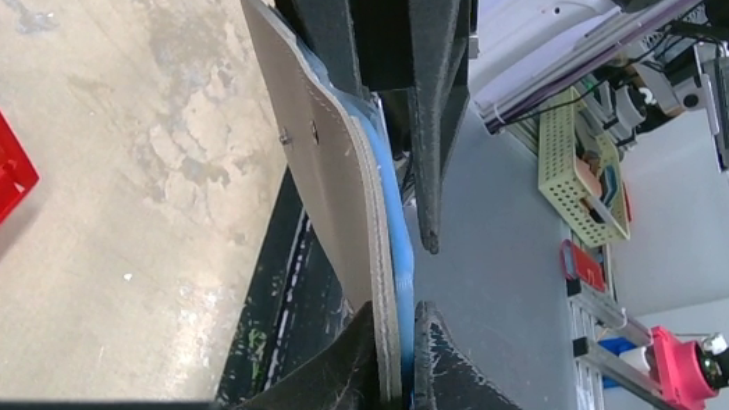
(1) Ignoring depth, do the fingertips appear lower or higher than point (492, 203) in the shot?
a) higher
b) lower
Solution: b)
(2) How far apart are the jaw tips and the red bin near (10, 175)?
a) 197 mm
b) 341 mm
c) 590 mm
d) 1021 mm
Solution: b)
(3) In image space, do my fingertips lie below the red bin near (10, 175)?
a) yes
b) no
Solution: a)
